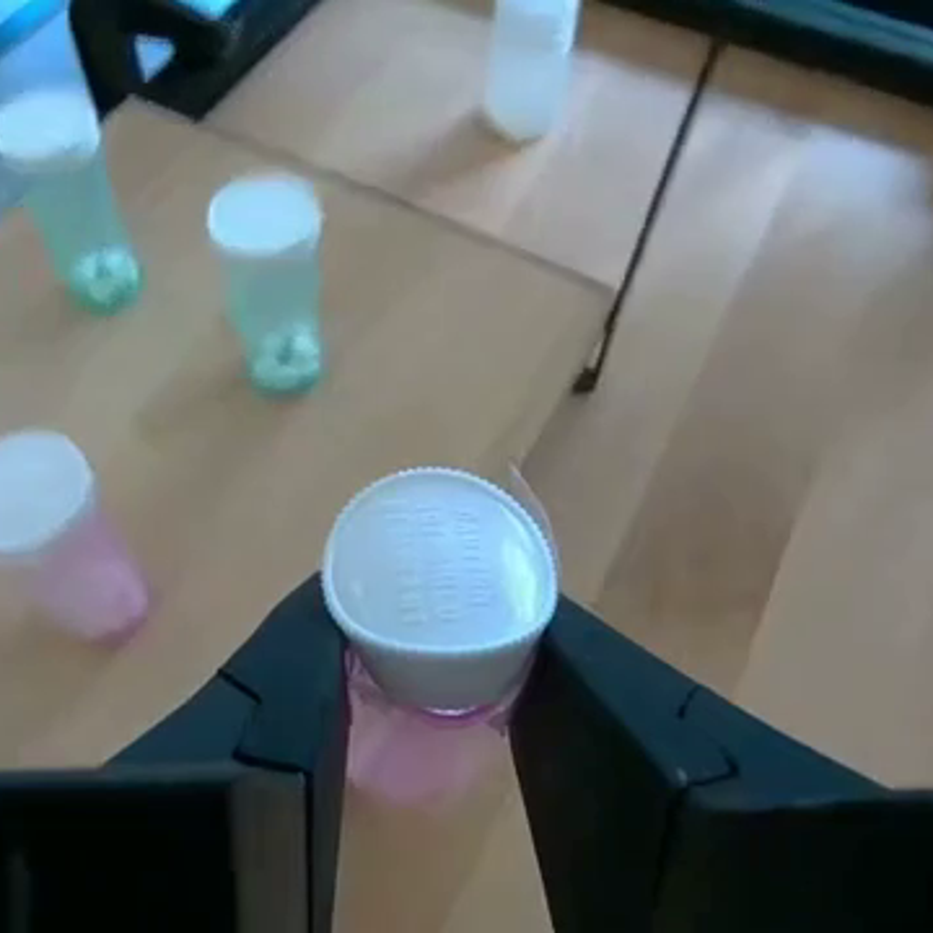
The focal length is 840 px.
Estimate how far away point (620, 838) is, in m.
0.065
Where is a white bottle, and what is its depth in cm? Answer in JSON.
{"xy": [527, 60], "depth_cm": 34.1}
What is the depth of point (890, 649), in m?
0.255
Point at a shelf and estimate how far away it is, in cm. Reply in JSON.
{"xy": [382, 338], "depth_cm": 25.6}
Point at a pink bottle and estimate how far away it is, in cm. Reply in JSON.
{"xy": [431, 610], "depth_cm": 8.8}
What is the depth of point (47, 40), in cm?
181.5
